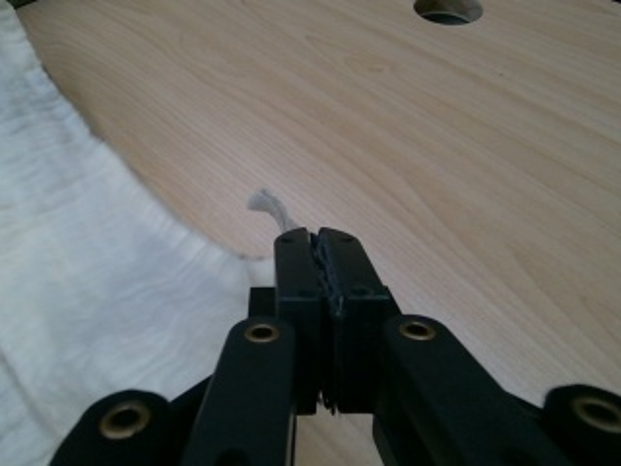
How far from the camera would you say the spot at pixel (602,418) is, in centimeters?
About 5.8cm
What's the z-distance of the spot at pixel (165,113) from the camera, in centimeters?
About 25.0cm
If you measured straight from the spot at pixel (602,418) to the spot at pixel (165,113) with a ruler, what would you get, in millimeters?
About 250mm
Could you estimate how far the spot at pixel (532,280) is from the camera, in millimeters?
About 189mm
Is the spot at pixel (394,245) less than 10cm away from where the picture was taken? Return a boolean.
False
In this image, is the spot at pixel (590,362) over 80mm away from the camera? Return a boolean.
True
